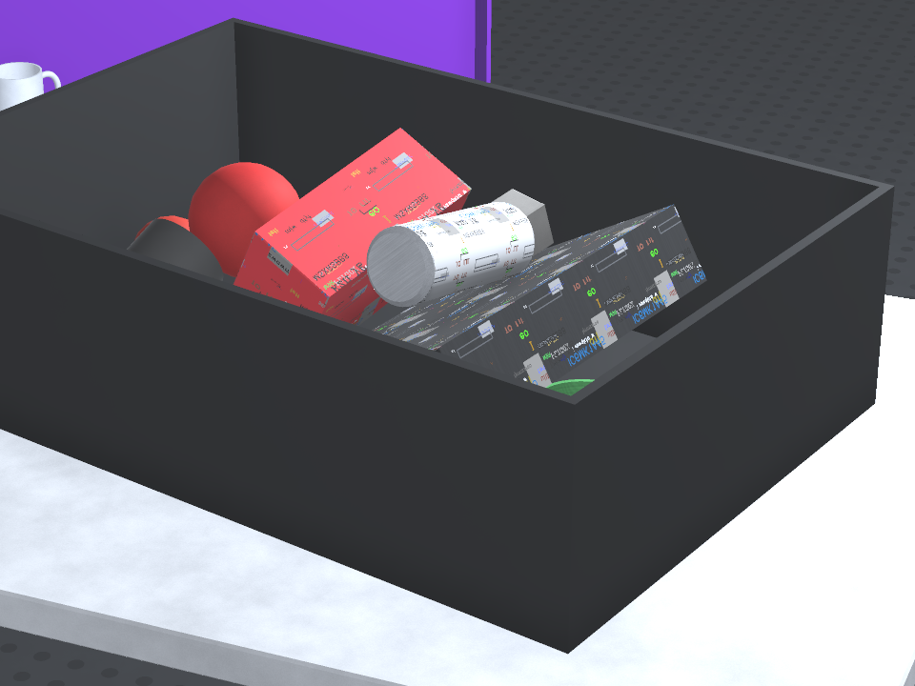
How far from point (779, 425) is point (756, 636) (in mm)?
192

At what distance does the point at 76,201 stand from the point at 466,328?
48.9cm

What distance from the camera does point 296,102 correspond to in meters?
1.981

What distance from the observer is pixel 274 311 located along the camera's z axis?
59.60 inches

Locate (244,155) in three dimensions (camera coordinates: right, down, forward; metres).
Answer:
(-0.178, -0.156, 2.039)

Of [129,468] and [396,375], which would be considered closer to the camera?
[396,375]

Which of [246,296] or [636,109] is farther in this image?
[636,109]

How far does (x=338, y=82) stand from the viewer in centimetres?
194.6

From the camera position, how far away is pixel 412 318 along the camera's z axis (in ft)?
5.589

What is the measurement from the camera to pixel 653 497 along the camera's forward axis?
1.509 meters

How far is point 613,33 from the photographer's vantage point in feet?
14.464

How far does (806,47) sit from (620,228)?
274.6 cm

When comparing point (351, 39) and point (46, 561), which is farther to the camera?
point (351, 39)

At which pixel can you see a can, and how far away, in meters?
(449,253), 1.582 meters

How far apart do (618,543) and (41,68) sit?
8.609 ft

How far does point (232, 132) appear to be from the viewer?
202.6 centimetres

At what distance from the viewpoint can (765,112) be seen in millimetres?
4056

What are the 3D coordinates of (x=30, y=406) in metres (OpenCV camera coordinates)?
(-0.296, 0.044, 1.693)
